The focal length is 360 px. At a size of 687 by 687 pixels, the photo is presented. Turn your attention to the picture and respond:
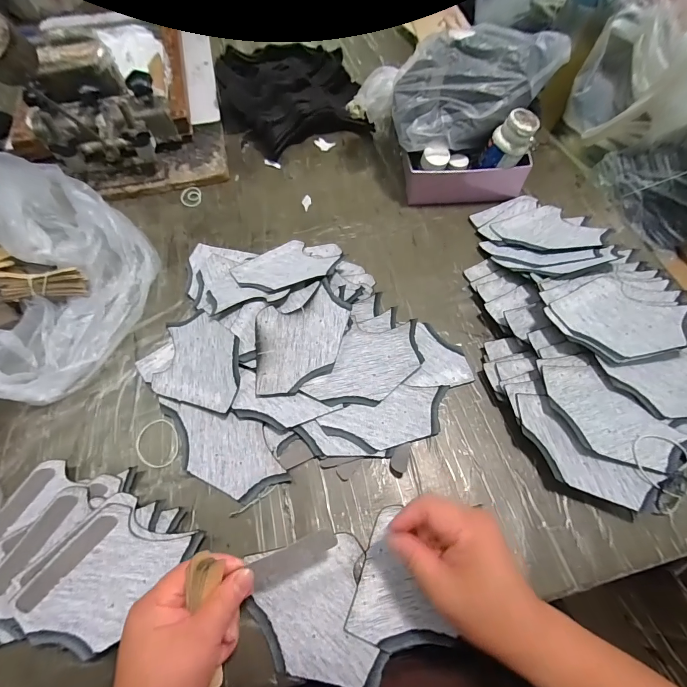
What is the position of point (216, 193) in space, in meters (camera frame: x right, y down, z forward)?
(-0.205, -0.241, 0.584)

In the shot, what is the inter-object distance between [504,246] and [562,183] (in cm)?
17.9

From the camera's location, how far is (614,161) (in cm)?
54.1

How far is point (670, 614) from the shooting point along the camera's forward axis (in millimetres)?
450

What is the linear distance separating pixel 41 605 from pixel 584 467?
1.625ft

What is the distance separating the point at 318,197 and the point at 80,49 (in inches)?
14.77

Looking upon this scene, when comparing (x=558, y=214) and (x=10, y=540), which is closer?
(x=10, y=540)

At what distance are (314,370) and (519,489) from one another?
241mm

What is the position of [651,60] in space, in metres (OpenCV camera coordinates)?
(0.431, -0.396, 0.508)

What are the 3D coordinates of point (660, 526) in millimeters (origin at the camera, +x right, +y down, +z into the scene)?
(294, 169, 336)

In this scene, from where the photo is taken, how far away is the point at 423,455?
380 millimetres

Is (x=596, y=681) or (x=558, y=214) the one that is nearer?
(x=596, y=681)

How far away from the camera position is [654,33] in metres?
0.497

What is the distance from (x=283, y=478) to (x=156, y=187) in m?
0.496

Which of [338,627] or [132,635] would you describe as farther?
[338,627]

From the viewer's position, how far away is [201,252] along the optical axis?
0.511m

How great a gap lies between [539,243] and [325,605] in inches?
18.78

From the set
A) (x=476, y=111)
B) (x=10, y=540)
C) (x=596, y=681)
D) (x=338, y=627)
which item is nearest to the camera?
(x=596, y=681)

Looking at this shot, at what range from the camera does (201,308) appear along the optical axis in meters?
0.460

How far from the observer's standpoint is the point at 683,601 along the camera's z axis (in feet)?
1.406

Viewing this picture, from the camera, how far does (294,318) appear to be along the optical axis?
429 mm

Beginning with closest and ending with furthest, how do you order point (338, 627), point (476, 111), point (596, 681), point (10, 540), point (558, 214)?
point (596, 681) → point (338, 627) → point (10, 540) → point (476, 111) → point (558, 214)

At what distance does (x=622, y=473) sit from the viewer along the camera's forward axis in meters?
0.344
